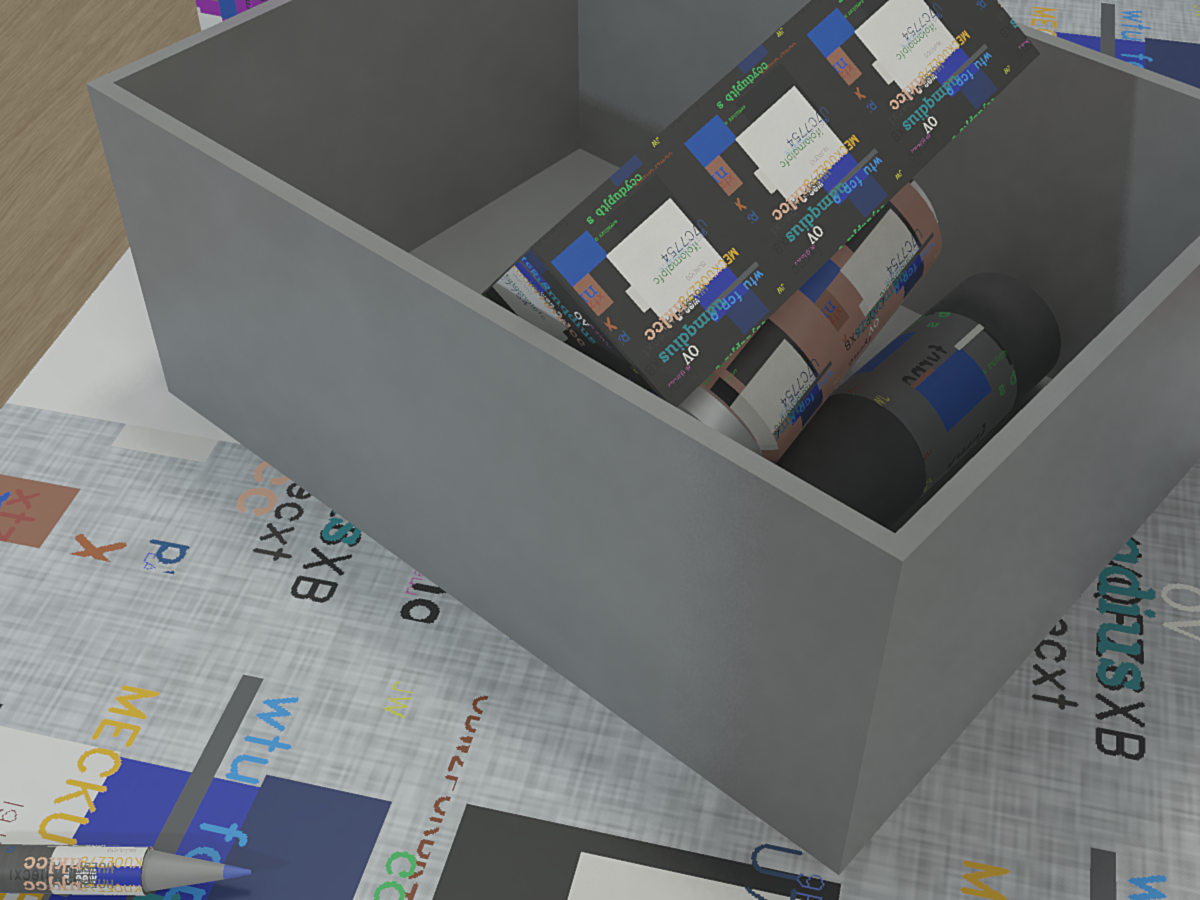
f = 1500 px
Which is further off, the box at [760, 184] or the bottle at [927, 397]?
It's the bottle.
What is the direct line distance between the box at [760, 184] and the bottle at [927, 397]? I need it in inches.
About 6.4 inches.
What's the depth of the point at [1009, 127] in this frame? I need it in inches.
It's 26.8 inches away.
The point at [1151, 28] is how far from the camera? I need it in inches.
About 39.4 inches.
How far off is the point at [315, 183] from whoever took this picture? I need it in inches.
Around 29.1 inches.
